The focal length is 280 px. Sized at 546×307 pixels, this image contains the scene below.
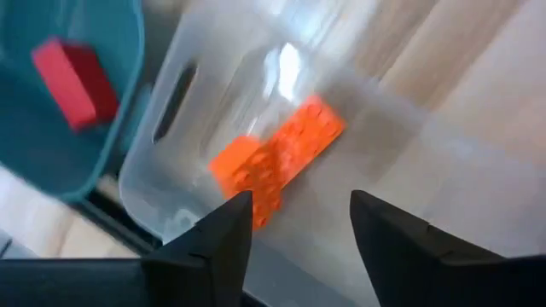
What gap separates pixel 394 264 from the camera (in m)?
0.074

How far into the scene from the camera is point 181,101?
9.02 inches

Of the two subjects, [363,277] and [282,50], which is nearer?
[282,50]

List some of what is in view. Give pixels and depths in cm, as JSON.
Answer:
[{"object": "orange block", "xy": [277, 159], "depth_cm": 18.1}]

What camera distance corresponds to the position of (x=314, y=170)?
8.67 inches

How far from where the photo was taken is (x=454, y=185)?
20.2 cm

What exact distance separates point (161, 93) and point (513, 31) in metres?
0.217

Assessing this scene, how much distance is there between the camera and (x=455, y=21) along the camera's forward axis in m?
0.177

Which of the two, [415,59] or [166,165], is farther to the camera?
[166,165]

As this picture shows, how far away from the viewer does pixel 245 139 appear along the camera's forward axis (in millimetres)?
171

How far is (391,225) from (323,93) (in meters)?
0.146

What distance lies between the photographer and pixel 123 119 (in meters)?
0.161

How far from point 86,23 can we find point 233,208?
236 mm

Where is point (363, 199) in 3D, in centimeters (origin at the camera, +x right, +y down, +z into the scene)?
(3.0, 1.5, 9.4)

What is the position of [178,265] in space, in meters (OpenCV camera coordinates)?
(-0.016, 0.018, 0.045)

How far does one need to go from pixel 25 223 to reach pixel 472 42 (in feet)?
1.485

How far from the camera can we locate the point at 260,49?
0.677ft

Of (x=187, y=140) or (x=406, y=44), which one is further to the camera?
(x=187, y=140)
